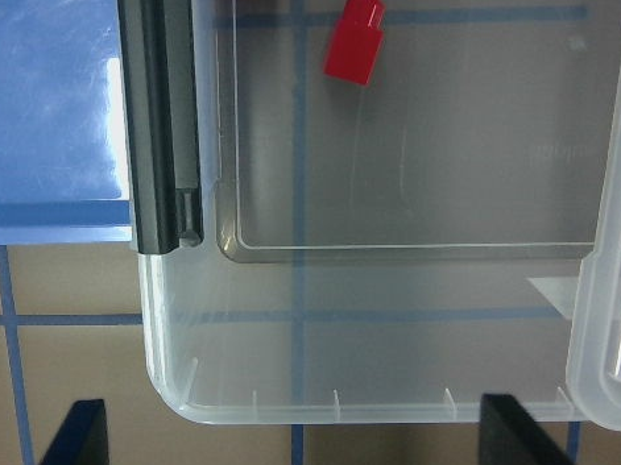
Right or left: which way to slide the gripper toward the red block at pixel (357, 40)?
Looks like right.
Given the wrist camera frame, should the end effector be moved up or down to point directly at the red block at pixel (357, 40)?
Up in the wrist-cam view.
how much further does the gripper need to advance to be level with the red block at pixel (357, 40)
25.5 cm forward.
